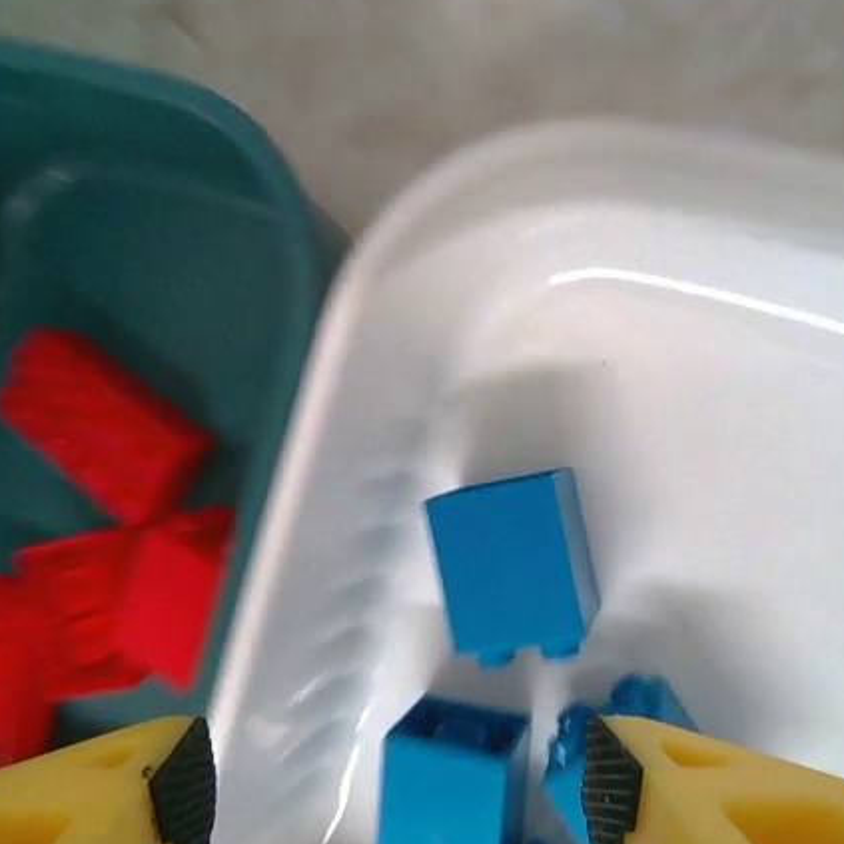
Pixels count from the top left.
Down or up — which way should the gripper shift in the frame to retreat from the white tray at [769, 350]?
down
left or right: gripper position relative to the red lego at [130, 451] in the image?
right
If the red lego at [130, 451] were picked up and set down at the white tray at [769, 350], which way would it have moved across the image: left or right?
right
